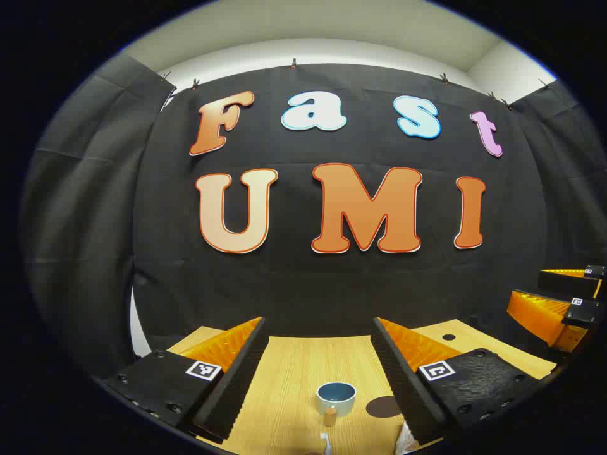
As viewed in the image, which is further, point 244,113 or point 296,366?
point 244,113

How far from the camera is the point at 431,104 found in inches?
20.18

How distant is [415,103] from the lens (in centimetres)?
52.4

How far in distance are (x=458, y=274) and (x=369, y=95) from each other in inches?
31.60

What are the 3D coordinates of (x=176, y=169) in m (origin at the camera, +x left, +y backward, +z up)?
(0.484, -0.620, 0.246)

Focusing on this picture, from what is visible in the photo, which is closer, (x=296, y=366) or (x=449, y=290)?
(x=296, y=366)

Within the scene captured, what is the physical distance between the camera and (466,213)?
50.1 cm

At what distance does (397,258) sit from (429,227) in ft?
0.508

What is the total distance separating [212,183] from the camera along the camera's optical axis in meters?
0.603

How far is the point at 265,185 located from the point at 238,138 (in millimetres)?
233

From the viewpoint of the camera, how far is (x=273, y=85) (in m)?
0.596

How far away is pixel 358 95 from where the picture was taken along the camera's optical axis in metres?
0.566

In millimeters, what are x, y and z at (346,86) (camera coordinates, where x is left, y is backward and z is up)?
(-145, -567, 610)

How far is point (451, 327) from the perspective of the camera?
48.3 centimetres

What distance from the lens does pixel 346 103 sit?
22.44 inches

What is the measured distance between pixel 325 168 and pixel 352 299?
453 mm

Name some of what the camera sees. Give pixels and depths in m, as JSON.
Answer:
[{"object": "counter", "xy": [295, 379], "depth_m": 0.330}]
